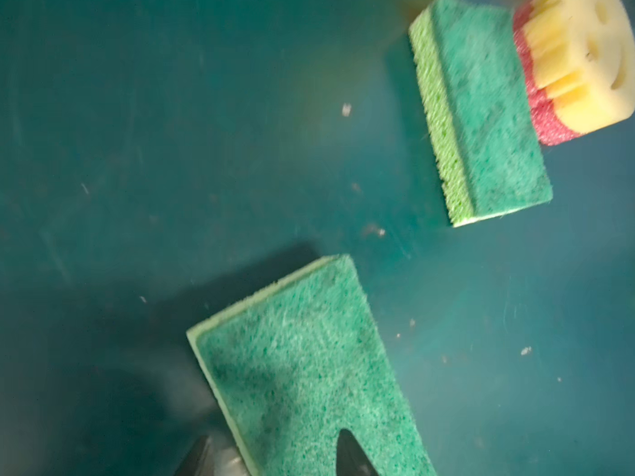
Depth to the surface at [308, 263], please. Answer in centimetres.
Approx. 14.2 cm
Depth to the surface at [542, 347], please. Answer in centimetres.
Approx. 23.1 cm
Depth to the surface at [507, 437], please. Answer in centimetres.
Approx. 19.8 cm
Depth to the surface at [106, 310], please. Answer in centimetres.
Approx. 9.5 cm
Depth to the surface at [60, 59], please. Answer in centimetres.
Approx. 10.1 cm
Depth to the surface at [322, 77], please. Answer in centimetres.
Approx. 16.4 cm
